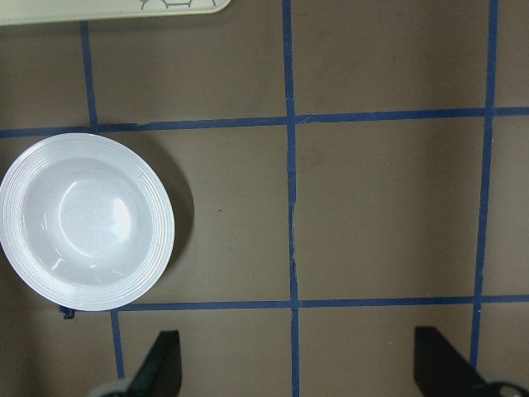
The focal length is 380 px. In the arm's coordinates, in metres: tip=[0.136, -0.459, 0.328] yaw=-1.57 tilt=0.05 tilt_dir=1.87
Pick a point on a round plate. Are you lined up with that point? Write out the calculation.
Round plate: pixel (87, 225)
Going straight down, the gripper lands at: (289, 216)
Gap right in the picture ≈ -0.260 m
Gap up in the picture ≈ -0.010 m
Picture right, in the arm's axes = (cos(yaw), sin(yaw)) = (cos(-1.57), sin(-1.57)) = (0.001, -1.000)
Picture up, in the arm's axes = (-sin(yaw), cos(yaw)) = (1.000, 0.001)
Move = gap right × picture right + gap up × picture up = -0.260 × (0.001, -1.000) + (-0.010) × (1.000, 0.001) = (-0.010, 0.260) m
Goal = tip + move = (0.136, -0.459) + (-0.010, 0.260) = (0.126, -0.199) m
Distance to move = √((-0.010)² + 0.260²) = 0.260 m
Lined up (within 0.02 m)? 0.260 ≥ 0.02, so no
